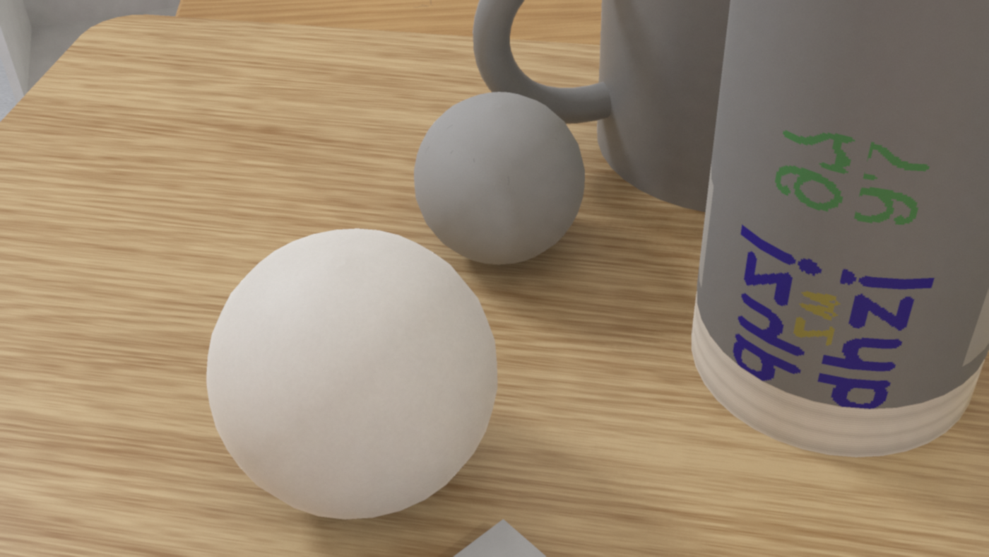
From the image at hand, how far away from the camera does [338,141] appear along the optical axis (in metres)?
0.340

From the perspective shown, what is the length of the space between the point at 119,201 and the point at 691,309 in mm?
161

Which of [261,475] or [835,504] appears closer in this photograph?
[261,475]

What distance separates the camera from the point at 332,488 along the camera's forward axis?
20.5cm

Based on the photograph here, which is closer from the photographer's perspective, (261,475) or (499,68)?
(261,475)

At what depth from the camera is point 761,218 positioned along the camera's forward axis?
0.218m

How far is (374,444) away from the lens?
0.660 feet

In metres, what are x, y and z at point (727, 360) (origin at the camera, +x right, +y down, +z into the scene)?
(0.050, 0.018, 0.247)

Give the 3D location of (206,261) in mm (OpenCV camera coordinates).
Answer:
(-75, -4, 299)

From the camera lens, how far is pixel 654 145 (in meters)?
0.305

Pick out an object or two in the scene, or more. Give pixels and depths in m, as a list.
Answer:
- ball [499,178]: 0.266 m

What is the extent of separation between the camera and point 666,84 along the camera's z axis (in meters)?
0.291

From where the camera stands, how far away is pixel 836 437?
0.240 m

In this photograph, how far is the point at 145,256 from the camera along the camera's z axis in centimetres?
30.1

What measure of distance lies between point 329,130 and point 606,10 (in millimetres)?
93

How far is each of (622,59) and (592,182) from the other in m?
0.037

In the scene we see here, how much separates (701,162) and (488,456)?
103 millimetres

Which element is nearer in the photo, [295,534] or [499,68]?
[295,534]
